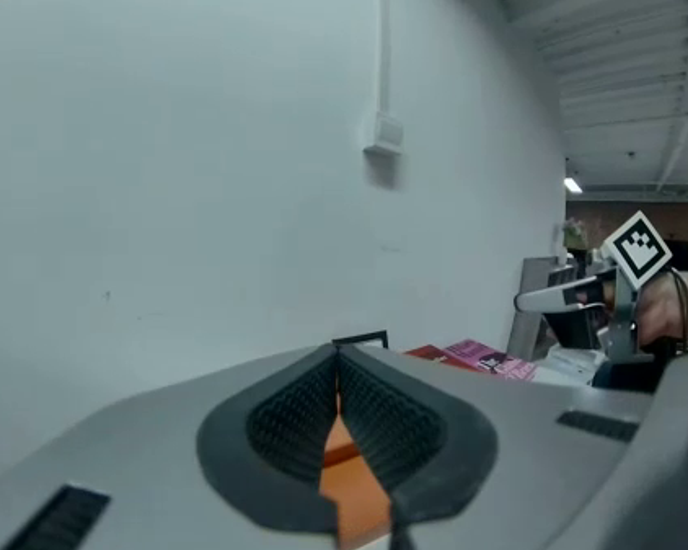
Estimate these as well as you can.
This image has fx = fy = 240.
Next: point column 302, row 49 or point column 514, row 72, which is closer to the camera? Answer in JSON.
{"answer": "point column 302, row 49"}

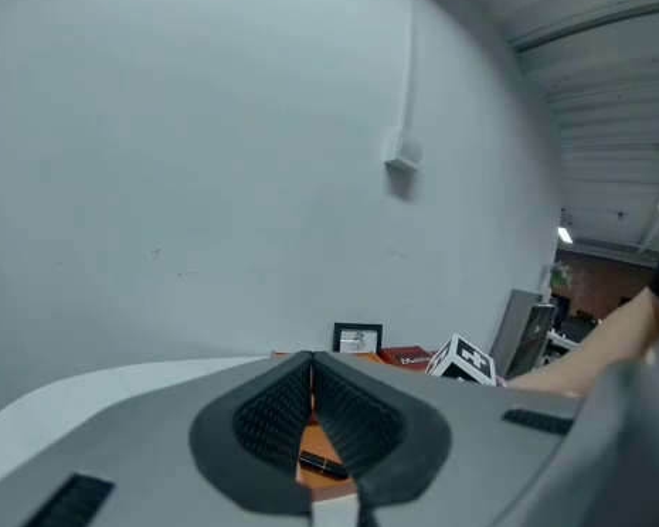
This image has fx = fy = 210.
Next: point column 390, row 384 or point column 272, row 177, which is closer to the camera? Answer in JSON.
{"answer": "point column 390, row 384"}

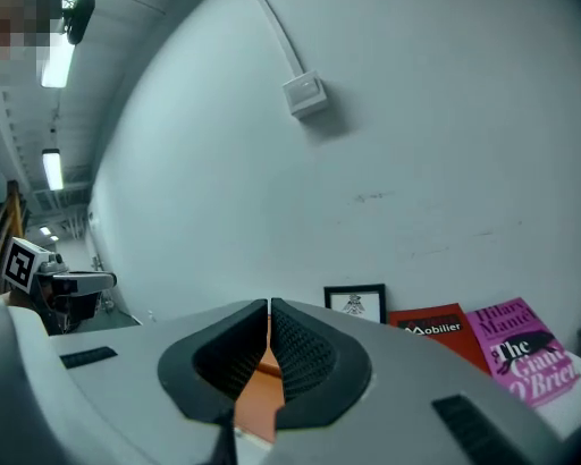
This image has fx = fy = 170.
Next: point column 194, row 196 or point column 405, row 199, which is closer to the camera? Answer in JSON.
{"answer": "point column 405, row 199"}

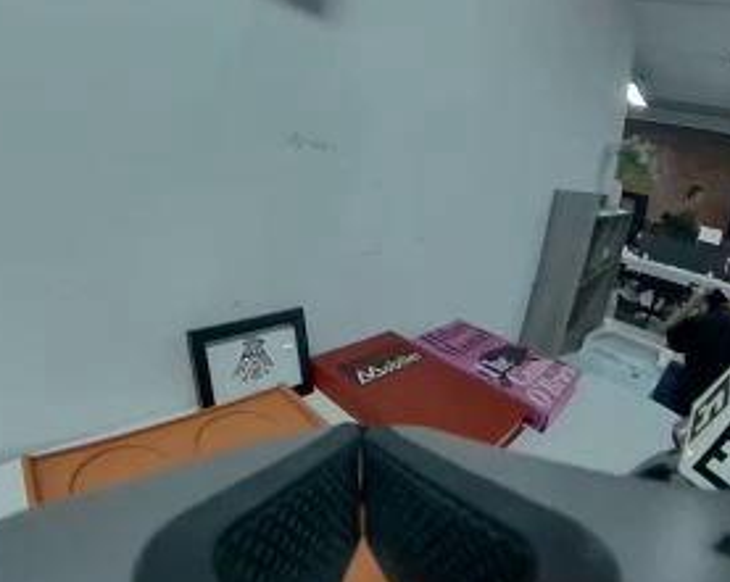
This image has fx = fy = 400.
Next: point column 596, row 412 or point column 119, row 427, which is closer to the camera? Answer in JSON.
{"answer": "point column 119, row 427"}

